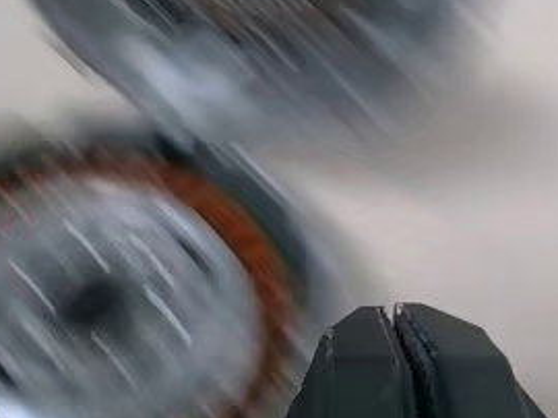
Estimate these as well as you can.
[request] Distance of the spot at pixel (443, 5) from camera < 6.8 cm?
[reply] Nope.
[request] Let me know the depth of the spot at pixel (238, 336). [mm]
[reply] Estimated at 159 mm.
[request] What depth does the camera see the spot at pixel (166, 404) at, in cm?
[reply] It's 15.0 cm away.
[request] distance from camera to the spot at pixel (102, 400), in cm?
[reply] About 14.9 cm.
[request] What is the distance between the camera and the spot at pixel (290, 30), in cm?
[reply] 16.7 cm, roughly.
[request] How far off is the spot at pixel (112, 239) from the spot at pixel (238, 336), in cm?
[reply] Close to 3.4 cm.
